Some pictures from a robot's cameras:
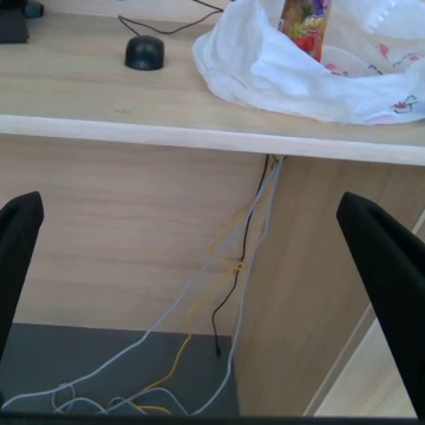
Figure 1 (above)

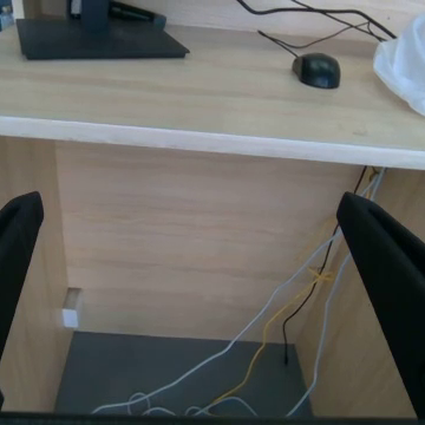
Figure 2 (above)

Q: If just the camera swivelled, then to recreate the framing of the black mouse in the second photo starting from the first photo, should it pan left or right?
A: left
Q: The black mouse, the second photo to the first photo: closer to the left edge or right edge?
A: left edge
